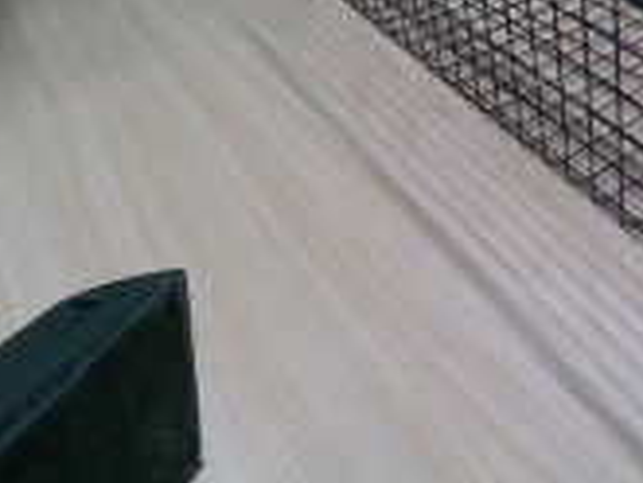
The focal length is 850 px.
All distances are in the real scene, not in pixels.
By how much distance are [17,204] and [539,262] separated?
7.28 inches

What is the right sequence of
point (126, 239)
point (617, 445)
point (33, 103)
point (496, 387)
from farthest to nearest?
1. point (33, 103)
2. point (126, 239)
3. point (496, 387)
4. point (617, 445)

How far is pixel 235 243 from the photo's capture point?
10.74 inches

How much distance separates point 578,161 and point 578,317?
0.221 ft

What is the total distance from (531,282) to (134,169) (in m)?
0.155

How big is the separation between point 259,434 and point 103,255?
0.318ft

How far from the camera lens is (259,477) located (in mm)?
205

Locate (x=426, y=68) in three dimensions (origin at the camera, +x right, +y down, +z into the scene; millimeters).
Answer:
(41, -67, 325)

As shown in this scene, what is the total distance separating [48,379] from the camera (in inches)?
2.85

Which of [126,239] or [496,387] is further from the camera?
[126,239]

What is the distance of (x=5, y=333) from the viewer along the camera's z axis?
26.8cm

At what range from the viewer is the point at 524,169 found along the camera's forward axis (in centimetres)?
26.5

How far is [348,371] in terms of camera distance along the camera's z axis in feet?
0.727

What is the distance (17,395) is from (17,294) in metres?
0.220

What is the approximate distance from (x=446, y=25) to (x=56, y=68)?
0.554 ft

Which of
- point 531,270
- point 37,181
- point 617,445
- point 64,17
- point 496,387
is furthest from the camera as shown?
point 64,17

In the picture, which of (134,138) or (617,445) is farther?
(134,138)

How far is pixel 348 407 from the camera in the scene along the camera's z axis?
0.213 meters

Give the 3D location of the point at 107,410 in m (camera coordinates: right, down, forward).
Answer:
(-0.017, 0.014, 0.078)

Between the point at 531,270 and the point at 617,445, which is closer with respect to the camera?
the point at 617,445

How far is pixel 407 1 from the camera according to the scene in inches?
14.60

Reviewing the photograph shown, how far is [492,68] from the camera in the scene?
1.015 ft

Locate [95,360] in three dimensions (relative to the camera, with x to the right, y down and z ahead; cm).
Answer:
(-1.8, 1.0, 7.6)
